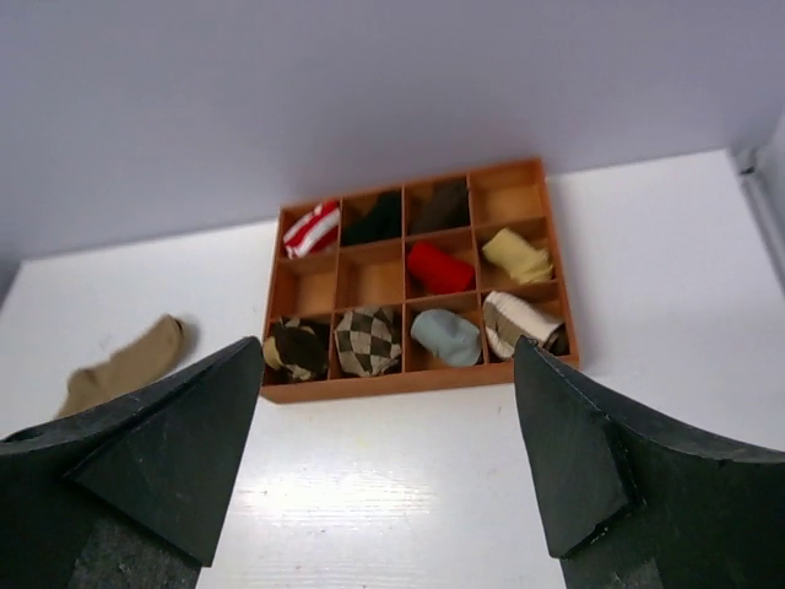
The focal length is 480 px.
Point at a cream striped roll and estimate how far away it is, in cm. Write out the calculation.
Pixel: (521, 322)
Endpoints: (500, 356), (528, 303)
Size in the image = sqrt((528 - 500)^2 + (356 - 303)^2) = 60 px
True size: about 6.2 cm
Depth = focal length * true size / size in the image = 480 * 6.2 / 60 = 49.6 cm
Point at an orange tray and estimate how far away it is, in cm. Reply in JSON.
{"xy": [417, 382], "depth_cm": 50.7}
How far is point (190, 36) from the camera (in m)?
0.453
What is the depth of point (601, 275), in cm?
53.4
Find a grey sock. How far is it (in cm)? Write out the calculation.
Pixel: (444, 335)
Endpoints: (414, 318), (481, 356)
Size in the image = sqrt((481 - 414)^2 + (356 - 318)^2) = 77 px
True size: about 8.0 cm
Depth = focal length * true size / size in the image = 480 * 8.0 / 77 = 49.9 cm
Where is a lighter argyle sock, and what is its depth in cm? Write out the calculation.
Pixel: (366, 340)
Endpoints: (366, 307), (369, 376)
Size in the image = sqrt((369 - 366)^2 + (376 - 307)^2) = 69 px
True size: about 7.6 cm
Depth = focal length * true size / size in the image = 480 * 7.6 / 69 = 52.9 cm
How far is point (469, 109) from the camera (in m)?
0.525
